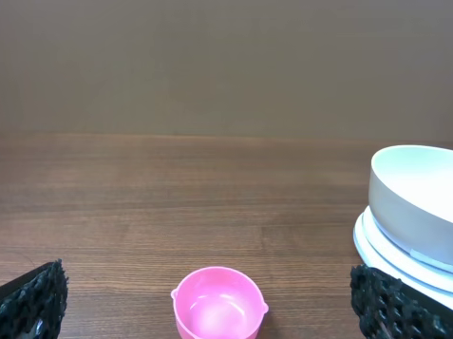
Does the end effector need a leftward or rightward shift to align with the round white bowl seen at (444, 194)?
right
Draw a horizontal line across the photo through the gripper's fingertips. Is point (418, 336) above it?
No.
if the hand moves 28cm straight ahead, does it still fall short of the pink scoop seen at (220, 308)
No.
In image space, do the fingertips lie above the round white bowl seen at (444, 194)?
No.
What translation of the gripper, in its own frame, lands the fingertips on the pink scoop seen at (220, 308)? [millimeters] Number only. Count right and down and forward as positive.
5, 162, 126
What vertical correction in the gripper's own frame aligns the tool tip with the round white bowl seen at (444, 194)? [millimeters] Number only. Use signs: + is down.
113
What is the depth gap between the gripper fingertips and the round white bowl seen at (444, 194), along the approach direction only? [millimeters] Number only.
247
